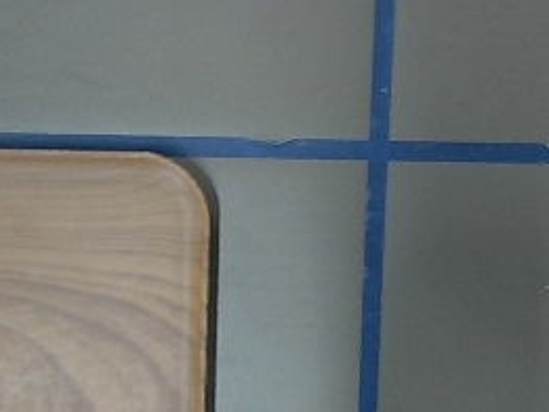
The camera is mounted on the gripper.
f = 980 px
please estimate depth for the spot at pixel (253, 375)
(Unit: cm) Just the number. 49.1
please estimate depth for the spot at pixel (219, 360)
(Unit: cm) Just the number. 49.1
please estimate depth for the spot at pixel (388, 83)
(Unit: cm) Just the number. 48.0
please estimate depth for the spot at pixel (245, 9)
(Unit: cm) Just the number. 48.1
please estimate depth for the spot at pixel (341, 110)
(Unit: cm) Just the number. 48.2
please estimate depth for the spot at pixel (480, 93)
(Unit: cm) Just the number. 47.9
